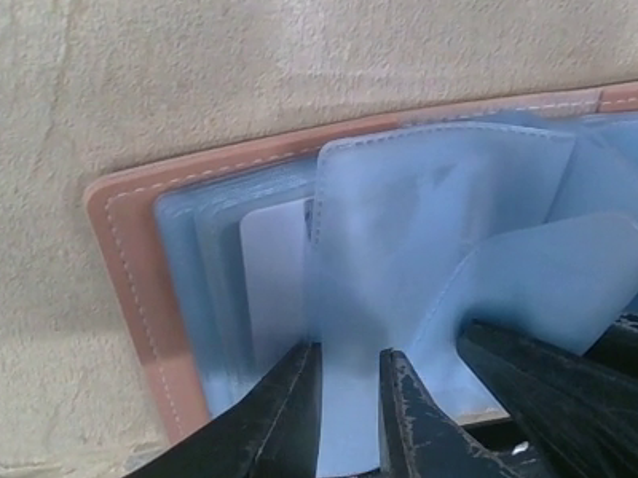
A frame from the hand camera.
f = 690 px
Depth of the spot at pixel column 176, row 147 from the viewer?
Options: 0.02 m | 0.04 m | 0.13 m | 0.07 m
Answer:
0.13 m
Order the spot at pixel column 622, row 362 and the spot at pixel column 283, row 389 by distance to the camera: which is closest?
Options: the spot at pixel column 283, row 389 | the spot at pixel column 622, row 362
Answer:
the spot at pixel column 283, row 389
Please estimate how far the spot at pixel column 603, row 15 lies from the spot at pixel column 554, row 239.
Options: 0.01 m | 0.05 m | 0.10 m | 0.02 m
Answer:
0.05 m
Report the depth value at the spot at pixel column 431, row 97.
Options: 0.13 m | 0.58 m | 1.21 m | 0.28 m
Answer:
0.13 m
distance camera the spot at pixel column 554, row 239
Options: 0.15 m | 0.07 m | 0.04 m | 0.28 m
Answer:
0.15 m
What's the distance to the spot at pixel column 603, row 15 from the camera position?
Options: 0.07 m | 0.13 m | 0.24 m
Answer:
0.13 m
